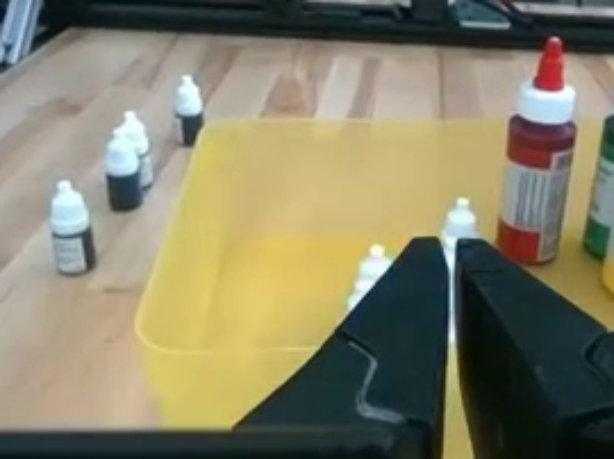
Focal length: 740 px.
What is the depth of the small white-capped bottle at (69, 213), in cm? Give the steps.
Physical span ≈ 4.8 cm
Edges: (66, 180), (76, 272)
Span in the image = √((76 - 66)² + (272 - 180)²) = 93 px
Depth = focal length × physical span / span in the image = 740 × 4.8 / 93 = 38.2 cm
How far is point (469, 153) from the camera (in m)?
0.407
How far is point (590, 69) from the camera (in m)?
0.700
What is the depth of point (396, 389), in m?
0.064
